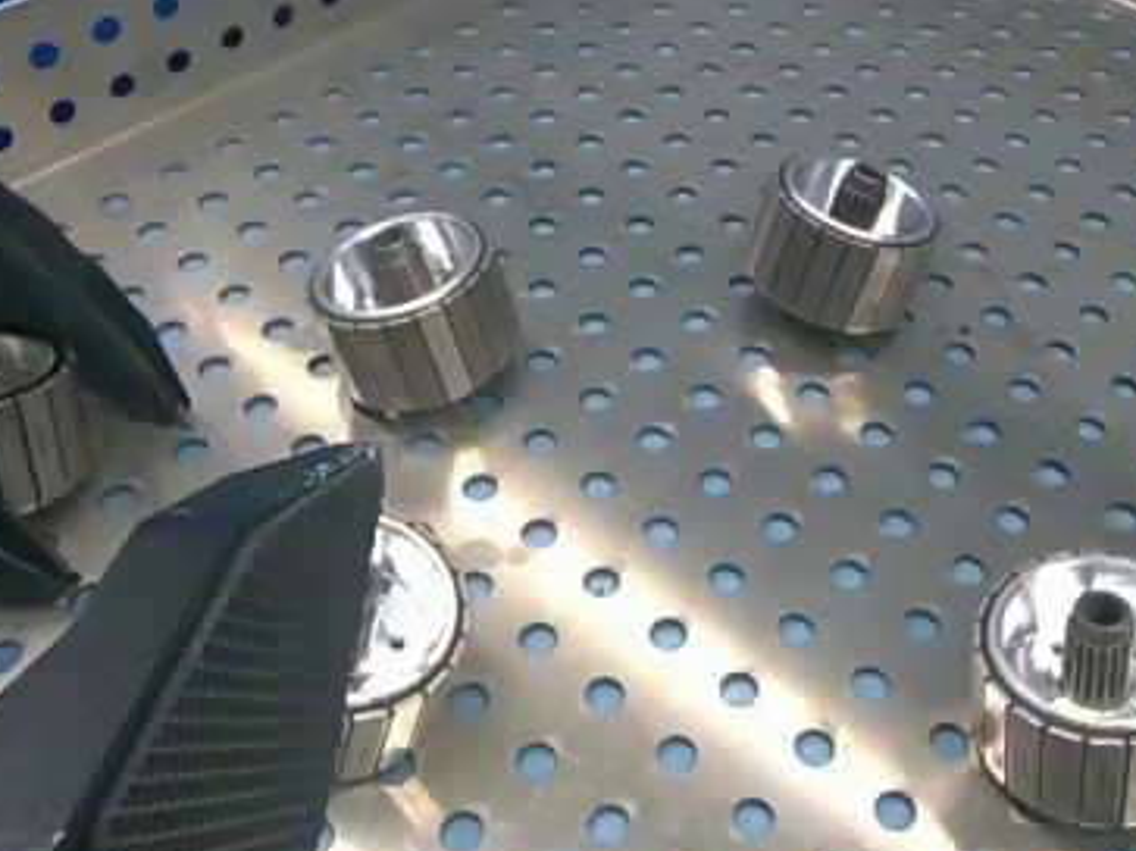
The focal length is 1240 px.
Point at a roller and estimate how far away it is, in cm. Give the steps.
Pixel: (1103, 683)
Endpoints: (1101, 558), (1101, 827)
Apparent size = 827 − 558 = 269 px
Actual size ≈ 4.2 cm
Depth = focal length × actual size / apparent size = 1240 × 4.2 / 269 = 19.4 cm
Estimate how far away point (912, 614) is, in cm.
23.2
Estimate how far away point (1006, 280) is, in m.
0.302
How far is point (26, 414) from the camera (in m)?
0.219
